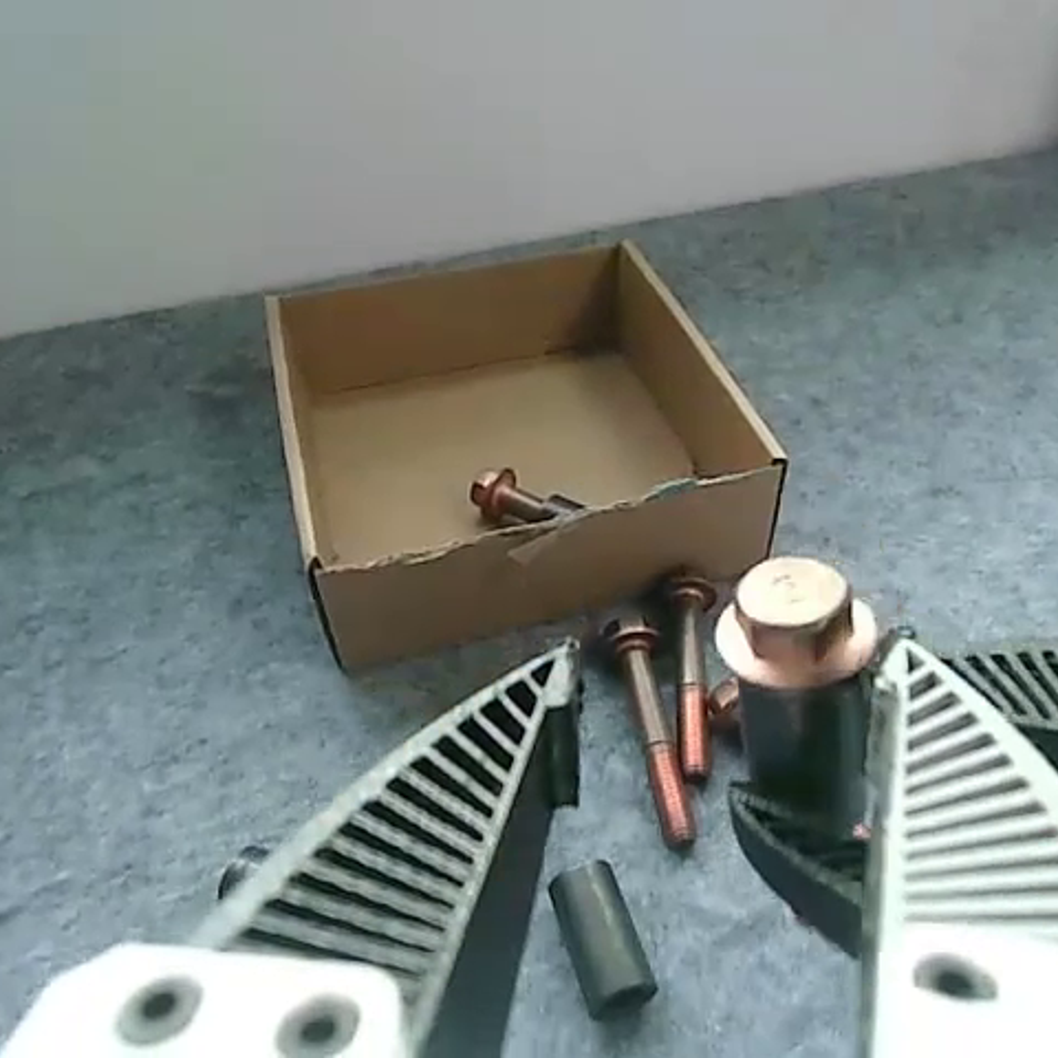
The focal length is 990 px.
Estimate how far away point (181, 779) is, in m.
0.292
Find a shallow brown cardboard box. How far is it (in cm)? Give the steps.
Location: (549, 563)
Endpoints: (291, 486), (752, 410)
Apparent size = √((752 - 291)² + (486 - 410)²) = 467 px
True size ≈ 15.2 cm
Depth = focal length · true size / apparent size = 990 · 15.2 / 467 = 32.2 cm
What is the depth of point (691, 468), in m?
0.391
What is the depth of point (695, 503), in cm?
31.9
